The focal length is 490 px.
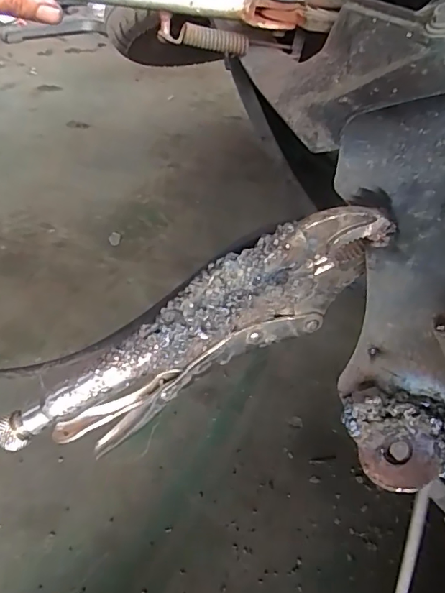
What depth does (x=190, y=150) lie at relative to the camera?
3.084ft

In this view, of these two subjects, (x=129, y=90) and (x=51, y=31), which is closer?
(x=129, y=90)

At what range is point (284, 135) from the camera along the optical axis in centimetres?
47.6

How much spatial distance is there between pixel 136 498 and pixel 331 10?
1.394 feet

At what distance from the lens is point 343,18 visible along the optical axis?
0.992 feet

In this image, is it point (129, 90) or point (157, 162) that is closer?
point (157, 162)

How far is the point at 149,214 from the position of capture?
778 millimetres

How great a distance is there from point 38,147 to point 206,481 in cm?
73.9

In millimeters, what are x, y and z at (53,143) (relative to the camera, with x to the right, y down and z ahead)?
(-323, -295, 954)

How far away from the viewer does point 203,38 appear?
0.351m

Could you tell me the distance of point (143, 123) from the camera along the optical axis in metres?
1.027

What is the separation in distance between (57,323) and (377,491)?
402 millimetres

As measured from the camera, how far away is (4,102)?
1.113 metres

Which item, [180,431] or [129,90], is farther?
[129,90]

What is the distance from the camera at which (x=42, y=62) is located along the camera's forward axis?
4.230 feet

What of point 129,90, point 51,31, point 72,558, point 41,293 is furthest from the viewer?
point 51,31

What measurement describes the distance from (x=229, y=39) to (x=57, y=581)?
0.433m

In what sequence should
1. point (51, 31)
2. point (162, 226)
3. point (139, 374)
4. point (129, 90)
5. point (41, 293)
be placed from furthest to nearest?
point (51, 31), point (129, 90), point (162, 226), point (41, 293), point (139, 374)

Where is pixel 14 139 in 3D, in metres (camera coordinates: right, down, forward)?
(-0.405, -0.308, 0.972)

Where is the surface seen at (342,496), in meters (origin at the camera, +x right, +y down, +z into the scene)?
(0.109, 0.180, 0.446)

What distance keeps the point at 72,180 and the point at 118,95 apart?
16.66 inches

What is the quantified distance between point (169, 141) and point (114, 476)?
0.675 metres

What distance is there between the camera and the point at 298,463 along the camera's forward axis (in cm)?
46.9
